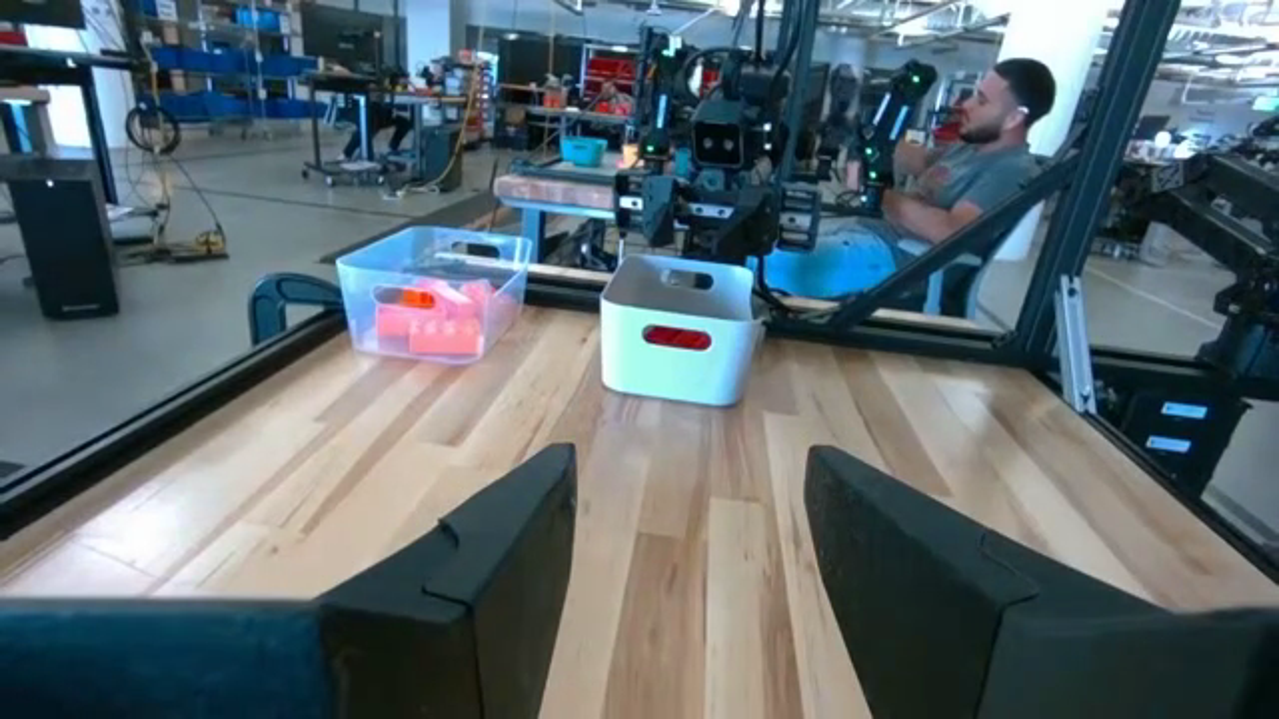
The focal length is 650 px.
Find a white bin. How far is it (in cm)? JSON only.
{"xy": [682, 330], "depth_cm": 53.8}
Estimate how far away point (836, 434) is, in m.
0.536
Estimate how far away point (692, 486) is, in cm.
44.3
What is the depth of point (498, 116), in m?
4.459
